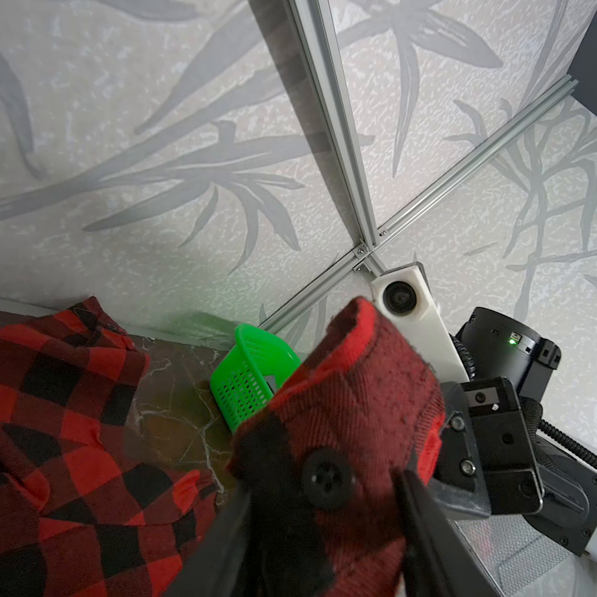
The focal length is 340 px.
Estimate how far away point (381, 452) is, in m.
0.077
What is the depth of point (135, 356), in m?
0.360
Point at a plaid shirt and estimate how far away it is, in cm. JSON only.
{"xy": [5, 502], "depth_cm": 21.9}
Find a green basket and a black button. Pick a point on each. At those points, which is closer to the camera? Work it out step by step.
Green basket: at (234, 388), depth ≈ 51.8 cm
Black button: at (327, 471), depth ≈ 7.3 cm
Comparison: 7.3 < 51.8
Closer to the camera: black button
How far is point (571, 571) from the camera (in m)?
0.587
